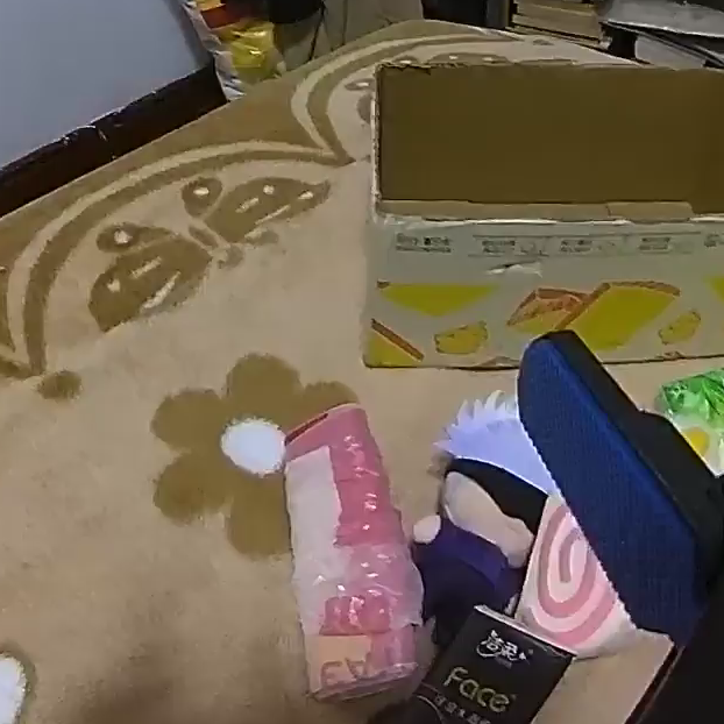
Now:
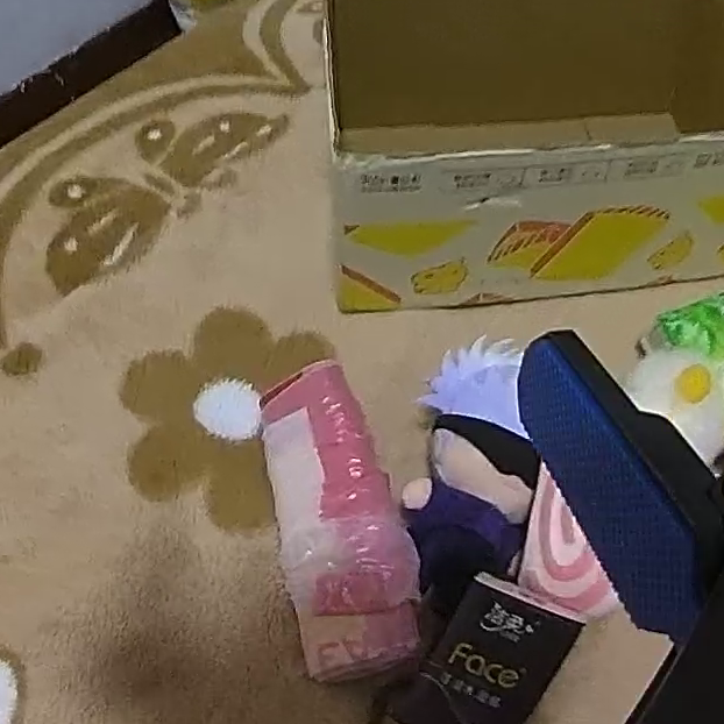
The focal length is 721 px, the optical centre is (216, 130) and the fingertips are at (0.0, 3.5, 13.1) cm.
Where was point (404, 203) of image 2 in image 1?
[434, 263]
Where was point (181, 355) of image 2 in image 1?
[213, 393]
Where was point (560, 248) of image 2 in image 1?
[575, 317]
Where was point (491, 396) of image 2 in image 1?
[503, 444]
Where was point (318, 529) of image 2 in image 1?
[331, 556]
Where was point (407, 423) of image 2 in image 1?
[421, 471]
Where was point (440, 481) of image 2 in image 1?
[449, 520]
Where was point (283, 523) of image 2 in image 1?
[298, 551]
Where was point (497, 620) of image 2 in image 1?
[492, 647]
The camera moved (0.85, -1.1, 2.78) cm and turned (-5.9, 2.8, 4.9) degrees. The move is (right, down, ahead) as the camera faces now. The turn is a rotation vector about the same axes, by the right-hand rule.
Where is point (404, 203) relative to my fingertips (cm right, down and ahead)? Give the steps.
Same point in image 1: (434, 263)
Lens distortion: too large to triangulate
Estimated depth ≈ 30.1 cm
Right of the camera ≈ 8.1 cm
Down from the camera ≈ 3.1 cm
From the fingertips = (right, down, depth) - fingertips = (8.1, 3.1, 30.1) - (0.0, 3.5, 13.1) = (8.1, -0.4, 17.0) cm
Between the fingers? no
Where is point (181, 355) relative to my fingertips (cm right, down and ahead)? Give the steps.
Same point in image 1: (213, 393)
Lens distortion: too large to triangulate
Estimated depth ≈ 35.2 cm
Right of the camera ≈ -1.8 cm
Down from the camera ≈ 11.4 cm
From the fingertips = (right, down, depth) - fingertips = (-1.8, 11.4, 35.2) - (0.0, 3.5, 13.1) = (-1.8, 7.9, 22.1) cm
Between the fingers? no
